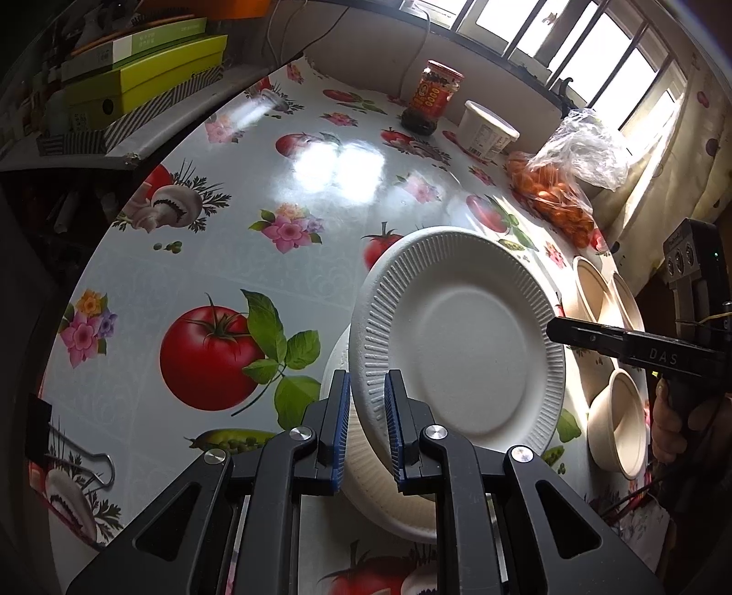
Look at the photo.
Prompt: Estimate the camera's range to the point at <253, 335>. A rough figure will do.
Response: Somewhere near 17 cm.

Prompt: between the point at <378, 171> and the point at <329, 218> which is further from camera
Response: The point at <378, 171>, I'd say.

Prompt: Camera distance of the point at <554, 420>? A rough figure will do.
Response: It's roughly 15 cm from the lens.

